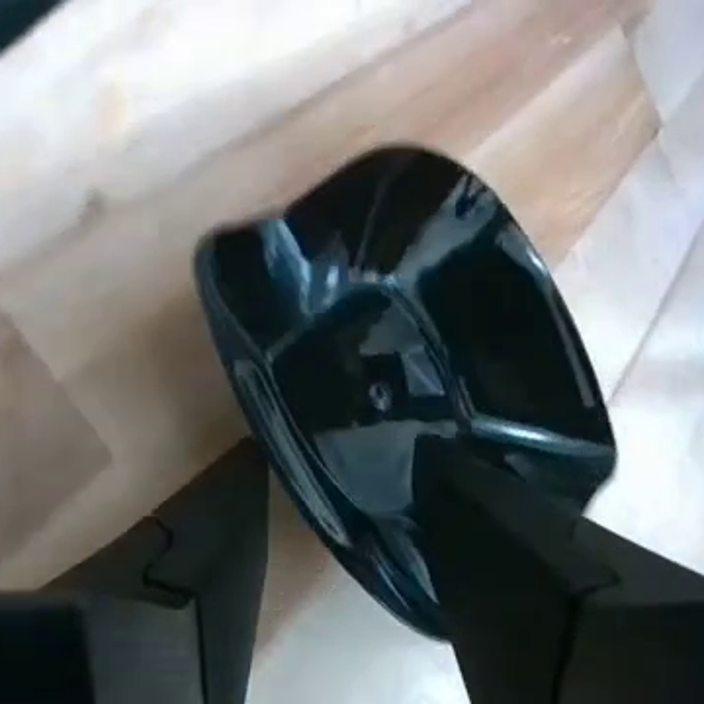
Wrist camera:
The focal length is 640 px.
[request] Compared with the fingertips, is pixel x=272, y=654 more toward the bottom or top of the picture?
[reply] Bottom.
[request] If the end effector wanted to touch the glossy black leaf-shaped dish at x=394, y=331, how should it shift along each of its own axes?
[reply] Right by 8 millimetres / up by 22 millimetres / forward by 9 millimetres.
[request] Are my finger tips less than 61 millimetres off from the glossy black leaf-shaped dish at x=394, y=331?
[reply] Yes.
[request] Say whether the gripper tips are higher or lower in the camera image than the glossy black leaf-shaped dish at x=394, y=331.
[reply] Lower.
